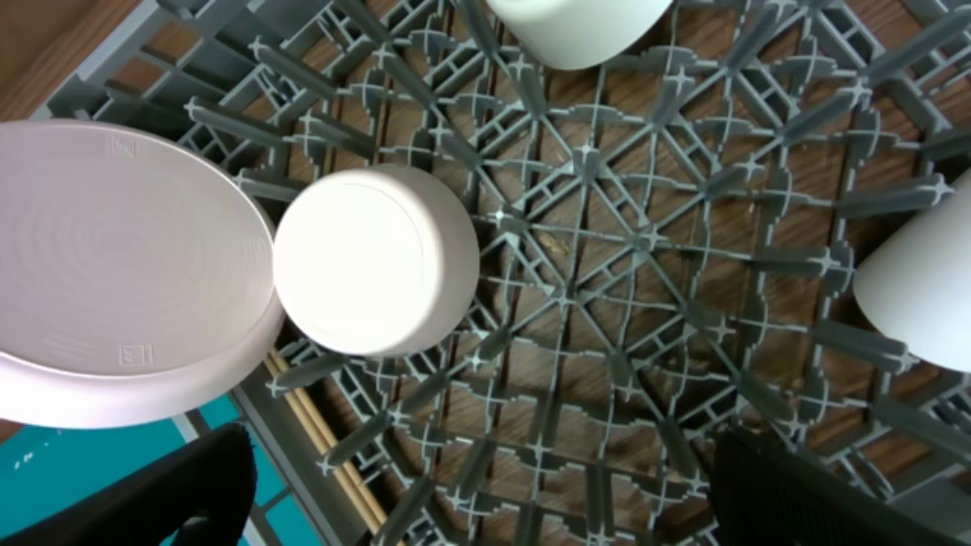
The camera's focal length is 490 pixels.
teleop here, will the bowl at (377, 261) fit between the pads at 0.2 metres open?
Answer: Yep
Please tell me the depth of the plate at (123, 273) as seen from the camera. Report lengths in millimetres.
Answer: 247 millimetres
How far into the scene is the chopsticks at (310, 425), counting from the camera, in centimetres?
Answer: 34.3 centimetres
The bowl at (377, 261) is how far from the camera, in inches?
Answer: 10.1 inches
